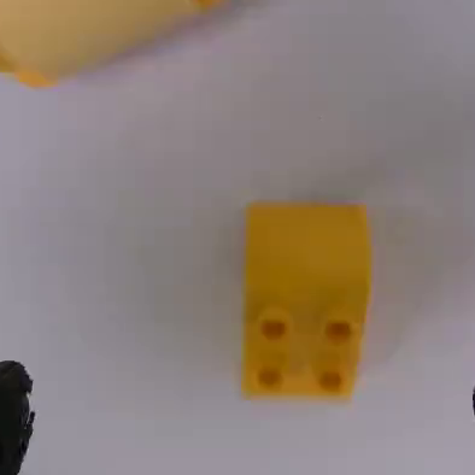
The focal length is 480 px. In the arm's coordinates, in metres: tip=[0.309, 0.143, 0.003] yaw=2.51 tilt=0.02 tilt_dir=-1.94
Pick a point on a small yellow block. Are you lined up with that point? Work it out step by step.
Small yellow block: at (308, 250)
Going straight down, the gripper lands at: (255, 311)
Offset right in the image ≈ 0.013 m
Offset up in the image ≈ 0.014 m
Image right, in the arm's axes = (cos(yaw), sin(yaw)) = (cos(2.51), sin(2.51)) = (-0.807, 0.590)
Image up, in the arm's axes = (-sin(yaw), cos(yaw)) = (-0.590, -0.807)
Move = offset right * image right + offset up * image up = 0.013 * (-0.807, 0.590) + 0.014 * (-0.590, -0.807) = (-0.019, -0.004) m
Goal = tip + move = (0.309, 0.143) + (-0.019, -0.004) = (0.290, 0.139) m
Length of the move = sqrt((-0.019)^2 + (-0.004)^2) = 0.019 m
Lined up (within 0.02 m)? 0.019 < 0.02, so yes
